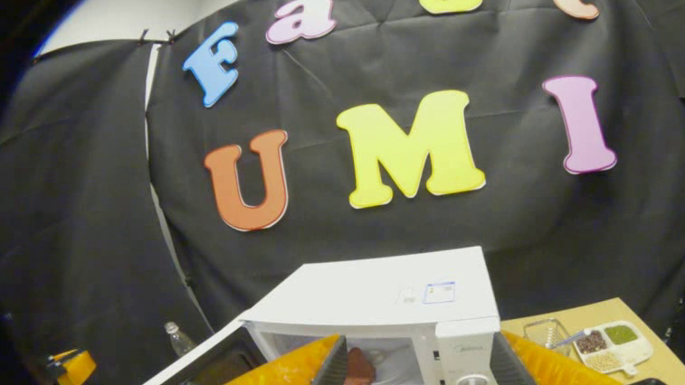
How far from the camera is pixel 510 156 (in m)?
0.646

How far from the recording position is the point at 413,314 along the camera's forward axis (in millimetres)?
349

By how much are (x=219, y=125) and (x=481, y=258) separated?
92.0 centimetres

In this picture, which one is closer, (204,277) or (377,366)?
(377,366)

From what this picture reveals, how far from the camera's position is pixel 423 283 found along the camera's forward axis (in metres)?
0.439

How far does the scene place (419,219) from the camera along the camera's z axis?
740 millimetres

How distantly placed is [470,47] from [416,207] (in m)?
0.544

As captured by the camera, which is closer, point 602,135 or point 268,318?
point 268,318

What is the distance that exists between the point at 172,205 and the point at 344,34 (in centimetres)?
92.9

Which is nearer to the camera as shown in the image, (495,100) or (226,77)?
(495,100)

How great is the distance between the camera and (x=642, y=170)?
468mm

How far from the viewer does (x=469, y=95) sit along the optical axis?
68.2cm

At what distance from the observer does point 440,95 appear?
71.0 cm

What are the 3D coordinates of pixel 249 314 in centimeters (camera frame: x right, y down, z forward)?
(-18.0, 23.7, 46.3)

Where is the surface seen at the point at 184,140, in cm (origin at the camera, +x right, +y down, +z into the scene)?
(-62.4, -24.0, 98.6)

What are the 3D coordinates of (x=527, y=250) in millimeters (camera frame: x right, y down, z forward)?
(481, 168, 634)

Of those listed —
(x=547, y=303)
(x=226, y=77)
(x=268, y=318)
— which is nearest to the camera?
(x=268, y=318)

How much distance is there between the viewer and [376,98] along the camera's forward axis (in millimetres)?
769

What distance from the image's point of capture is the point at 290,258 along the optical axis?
87.3 cm

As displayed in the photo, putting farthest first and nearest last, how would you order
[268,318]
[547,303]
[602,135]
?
[547,303]
[602,135]
[268,318]

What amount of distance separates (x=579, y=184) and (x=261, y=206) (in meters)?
0.925

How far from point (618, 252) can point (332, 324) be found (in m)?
0.793

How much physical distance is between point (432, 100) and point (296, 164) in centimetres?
42.8
